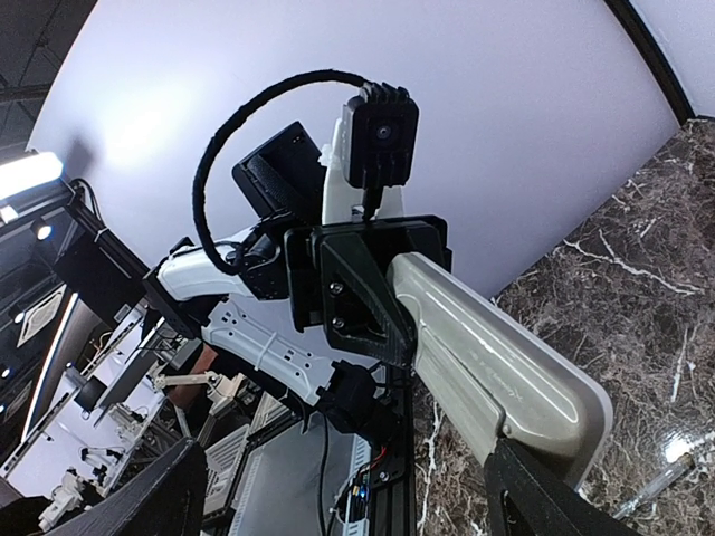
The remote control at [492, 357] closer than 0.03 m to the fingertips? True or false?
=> False.
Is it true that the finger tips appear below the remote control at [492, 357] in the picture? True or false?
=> True.
